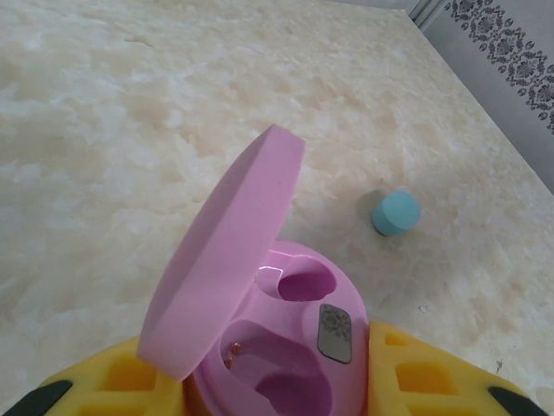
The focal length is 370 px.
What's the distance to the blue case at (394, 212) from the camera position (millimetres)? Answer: 387 millimetres
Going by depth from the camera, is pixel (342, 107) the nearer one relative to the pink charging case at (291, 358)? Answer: no
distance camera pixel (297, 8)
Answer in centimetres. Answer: 57 centimetres
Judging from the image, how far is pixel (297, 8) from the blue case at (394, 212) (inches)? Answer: 15 inches
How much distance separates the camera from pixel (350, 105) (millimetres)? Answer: 497 millimetres
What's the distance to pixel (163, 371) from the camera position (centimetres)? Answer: 6 centimetres
